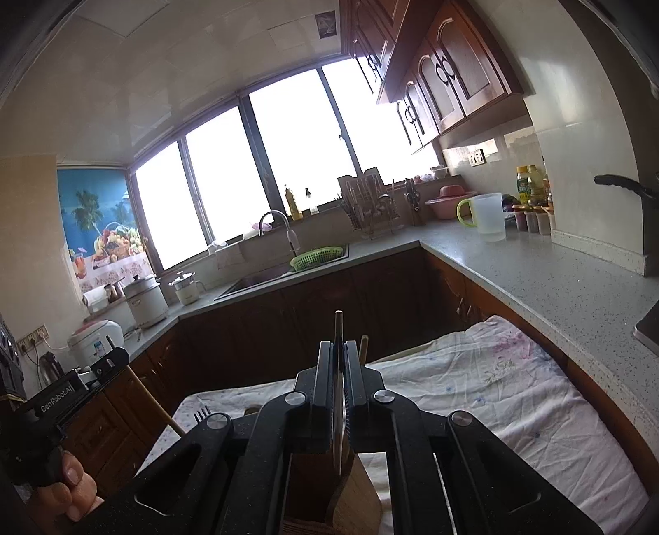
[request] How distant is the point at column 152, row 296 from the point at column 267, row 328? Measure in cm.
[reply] approx 73.9 centimeters
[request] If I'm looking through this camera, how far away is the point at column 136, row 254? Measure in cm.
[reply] Depth: 162.9 centimeters.
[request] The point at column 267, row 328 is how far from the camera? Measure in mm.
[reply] I'd say 1216 millimeters.
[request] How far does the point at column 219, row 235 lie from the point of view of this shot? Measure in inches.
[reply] 69.7 inches or so.
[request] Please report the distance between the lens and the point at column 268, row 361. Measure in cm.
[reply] It's 127.4 centimeters away.
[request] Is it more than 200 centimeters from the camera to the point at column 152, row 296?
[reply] no
